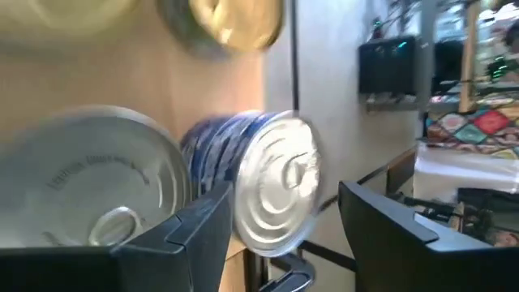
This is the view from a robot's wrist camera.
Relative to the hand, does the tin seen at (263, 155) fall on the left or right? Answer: Left.
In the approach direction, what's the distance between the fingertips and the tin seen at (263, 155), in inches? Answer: Close to 1.4 inches.
